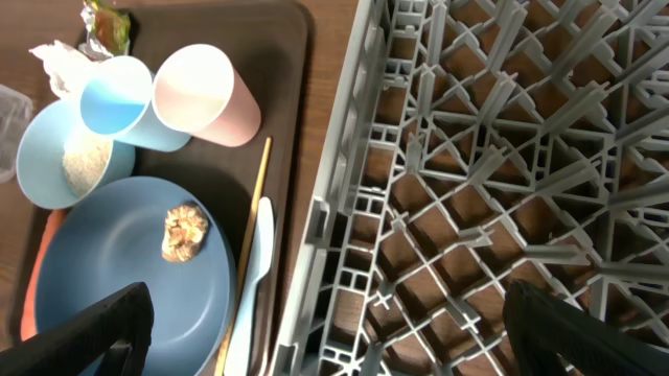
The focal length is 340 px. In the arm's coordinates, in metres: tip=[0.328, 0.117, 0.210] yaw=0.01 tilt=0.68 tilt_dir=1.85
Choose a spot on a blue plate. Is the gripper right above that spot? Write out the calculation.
Blue plate: at (102, 255)
Where the gripper would land: (382, 280)
Gap right in the picture ≈ -0.289 m
Gap up in the picture ≈ 0.019 m
Picture right, in the arm's axes = (cos(yaw), sin(yaw)) = (cos(0.01), sin(0.01)) = (1.000, 0.010)
Picture up, in the arm's axes = (-sin(yaw), cos(yaw)) = (-0.010, 1.000)
Move = gap right × picture right + gap up × picture up = -0.289 × (1.000, 0.010) + 0.019 × (-0.010, 1.000) = (-0.289, 0.016) m
Target = tip + move = (0.328, 0.117) + (-0.289, 0.016) = (0.039, 0.133) m
Length of the move = √((-0.289)² + 0.016²) = 0.289 m
Lined up (within 0.02 m)? 0.289 ≥ 0.02, so no
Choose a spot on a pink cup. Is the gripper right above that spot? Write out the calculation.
Pink cup: at (205, 106)
Where the gripper would land: (382, 280)
Gap right in the picture ≈ -0.166 m
Gap up in the picture ≈ 0.163 m
Picture right, in the arm's axes = (cos(yaw), sin(yaw)) = (cos(0.01), sin(0.01)) = (1.000, 0.010)
Picture up, in the arm's axes = (-sin(yaw), cos(yaw)) = (-0.010, 1.000)
Move = gap right × picture right + gap up × picture up = -0.166 × (1.000, 0.010) + 0.163 × (-0.010, 1.000) = (-0.168, 0.161) m
Target = tip + move = (0.328, 0.117) + (-0.168, 0.161) = (0.160, 0.278) m
Length of the move = √((-0.168)² + 0.161²) = 0.233 m
Lined up (within 0.02 m)? 0.233 ≥ 0.02, so no
